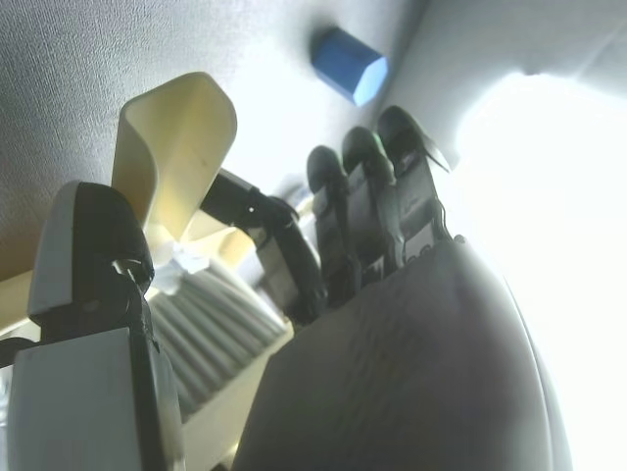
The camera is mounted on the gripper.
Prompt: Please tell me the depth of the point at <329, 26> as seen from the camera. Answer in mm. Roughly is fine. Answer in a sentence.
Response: The estimated depth of the point at <329, 26> from the camera is 193 mm.

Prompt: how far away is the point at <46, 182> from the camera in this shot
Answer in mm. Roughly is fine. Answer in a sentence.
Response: Looking through the camera, the point at <46, 182> is about 119 mm away.

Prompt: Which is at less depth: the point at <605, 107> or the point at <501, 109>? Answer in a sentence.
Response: Of the point at <605, 107> and the point at <501, 109>, the camera is closer to the point at <605, 107>.

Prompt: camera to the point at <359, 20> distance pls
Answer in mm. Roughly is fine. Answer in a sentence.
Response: The point at <359, 20> appears at a camera distance of 211 mm.

